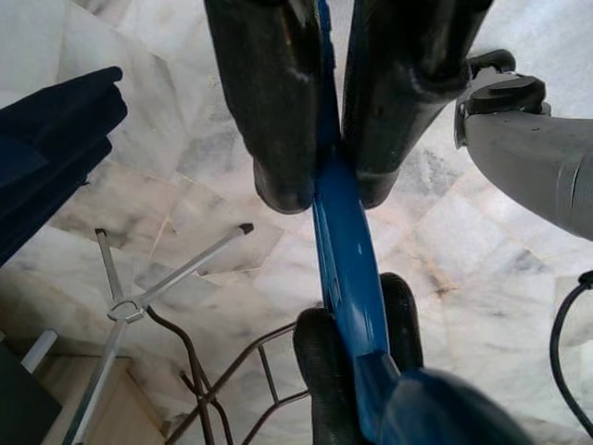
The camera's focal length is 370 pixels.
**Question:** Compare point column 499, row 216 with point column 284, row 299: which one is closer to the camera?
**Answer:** point column 499, row 216

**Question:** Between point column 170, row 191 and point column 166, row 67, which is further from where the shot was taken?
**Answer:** point column 170, row 191

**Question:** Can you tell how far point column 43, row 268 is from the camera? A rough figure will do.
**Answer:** about 1179 mm

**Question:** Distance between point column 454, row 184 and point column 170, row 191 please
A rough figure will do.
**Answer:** about 697 mm

